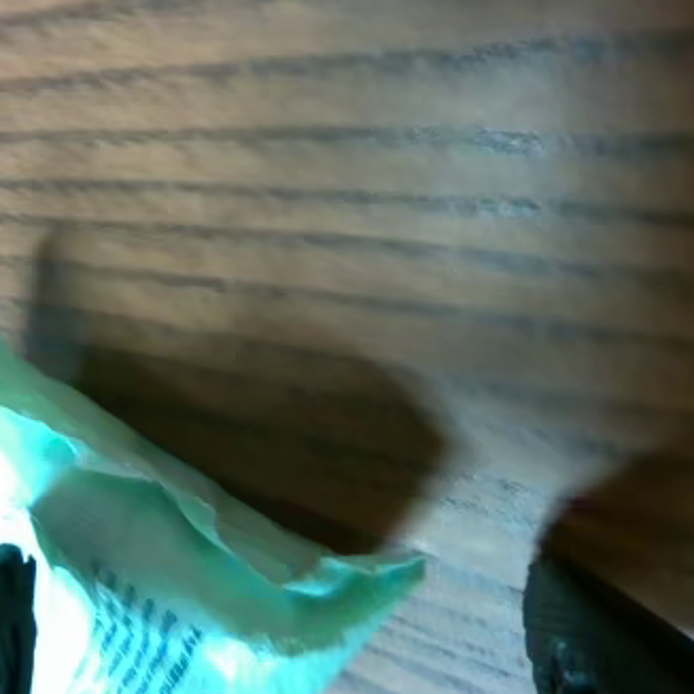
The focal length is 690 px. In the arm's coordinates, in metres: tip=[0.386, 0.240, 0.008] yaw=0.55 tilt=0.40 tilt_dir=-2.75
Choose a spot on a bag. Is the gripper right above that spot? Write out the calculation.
Bag: pixel (206, 618)
Where the gripper would land: (295, 585)
Error right in the image ≈ -0.006 m
Error up in the image ≈ 0.003 m
Image right, in the arm's axes = (cos(yaw), sin(yaw)) = (cos(0.55), sin(0.55)) = (0.853, 0.523)
Image up, in the arm's axes = (-sin(yaw), cos(yaw)) = (-0.523, 0.853)
Move = error right × image right + error up × image up = -0.006 × (0.853, 0.523) + 0.003 × (-0.523, 0.853) = (-0.007, -0.001) m
New position = tip + move = (0.386, 0.240) + (-0.007, -0.001) = (0.379, 0.239) m
Length of the move = √((-0.007)² + (-0.001)²) = 0.007 m
Lined up (within 0.02 m)? 0.007 < 0.02, so yes
